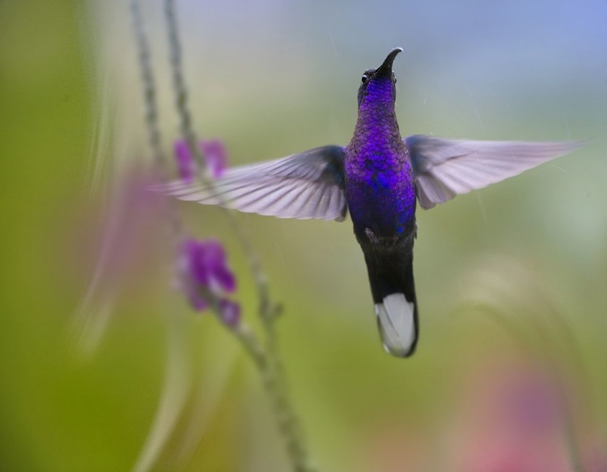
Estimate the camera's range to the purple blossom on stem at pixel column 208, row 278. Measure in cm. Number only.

34.6

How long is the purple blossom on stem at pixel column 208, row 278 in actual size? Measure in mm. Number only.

38

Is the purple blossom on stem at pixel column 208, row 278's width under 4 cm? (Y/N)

Y

